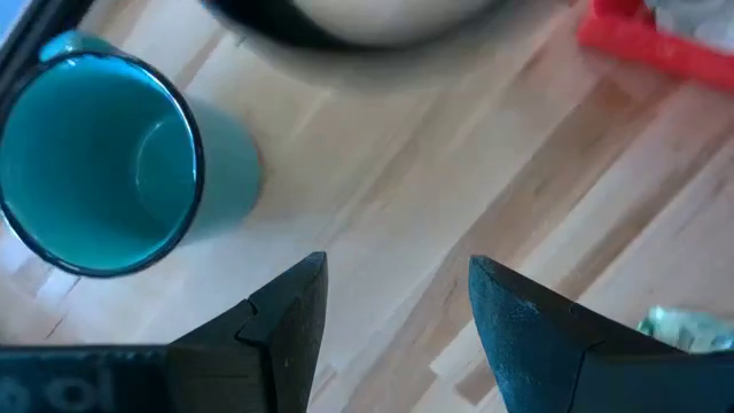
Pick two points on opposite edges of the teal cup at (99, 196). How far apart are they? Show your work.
Physical size ≈ 10.9 cm
Edges: (56, 265), (172, 83)
Size in the image = √((172 - 56)² + (265 - 83)²) = 216 px
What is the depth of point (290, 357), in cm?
7.2
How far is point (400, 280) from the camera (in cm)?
26.7
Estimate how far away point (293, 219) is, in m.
0.272
